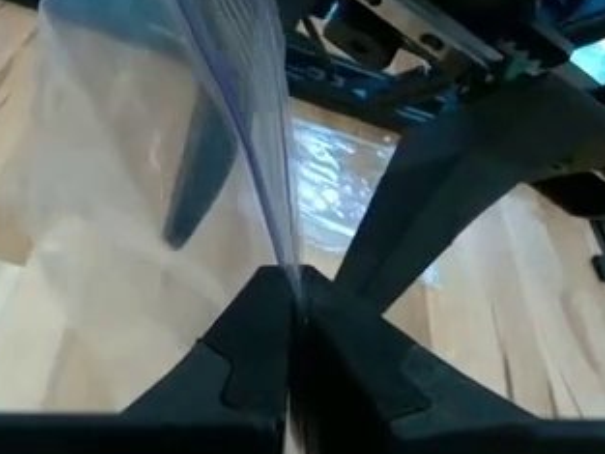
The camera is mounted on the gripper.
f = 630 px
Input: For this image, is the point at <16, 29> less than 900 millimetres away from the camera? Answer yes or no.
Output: Yes.
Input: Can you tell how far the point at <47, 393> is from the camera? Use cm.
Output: 31 centimetres.
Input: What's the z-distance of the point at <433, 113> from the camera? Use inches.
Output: 25 inches.
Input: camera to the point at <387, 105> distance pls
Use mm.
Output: 602 millimetres.
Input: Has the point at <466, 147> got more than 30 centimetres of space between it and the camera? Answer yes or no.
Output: No.
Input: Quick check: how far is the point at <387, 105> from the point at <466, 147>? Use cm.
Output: 46 centimetres.
